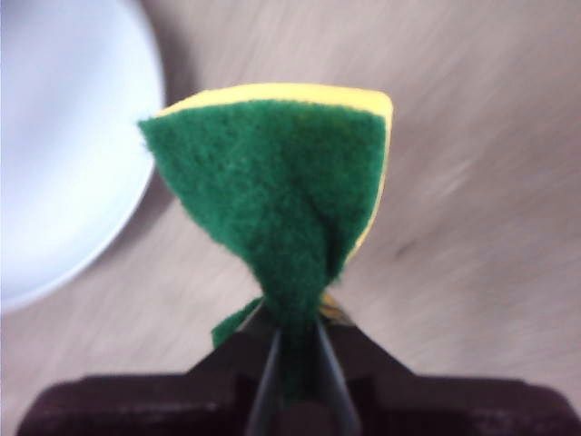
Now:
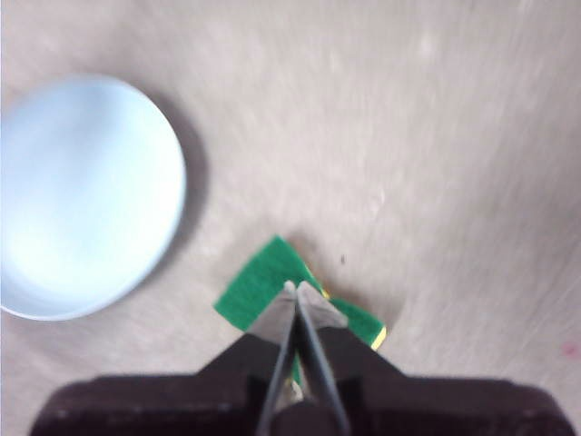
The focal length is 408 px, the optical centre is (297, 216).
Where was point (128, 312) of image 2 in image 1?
[73, 304]
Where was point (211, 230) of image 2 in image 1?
hidden
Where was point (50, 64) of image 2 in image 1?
out of view
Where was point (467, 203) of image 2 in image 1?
out of view
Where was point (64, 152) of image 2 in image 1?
out of view
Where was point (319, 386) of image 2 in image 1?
on the gripper
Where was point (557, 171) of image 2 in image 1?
out of view
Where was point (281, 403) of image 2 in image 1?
on the gripper
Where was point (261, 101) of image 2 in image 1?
out of view
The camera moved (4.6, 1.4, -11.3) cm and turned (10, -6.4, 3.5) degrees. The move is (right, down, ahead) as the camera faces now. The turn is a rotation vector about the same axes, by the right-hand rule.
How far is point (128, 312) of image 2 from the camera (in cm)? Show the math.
In image 1: (73, 304)
Lens distortion: small
Without the rotation = (73, 304) rotated by (-10, 6.4, -3.5) degrees = (126, 388)
Shift in y = 388 - 312 = 76 px
Pixels from centre = 388 - 216 = 172 px
Depth = (focal length * move down - pixels from centre * move ahead) / shift = (408 * 1.4 - 172 * (-11.3)) / 76 = (571.2 - (-1943.6)) / 76 = 2514.8 / 76 = 33.1 cm
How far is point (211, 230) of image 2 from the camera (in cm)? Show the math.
In image 1: hidden, so can't triangulate
Depth by eye ~ 33.6 cm
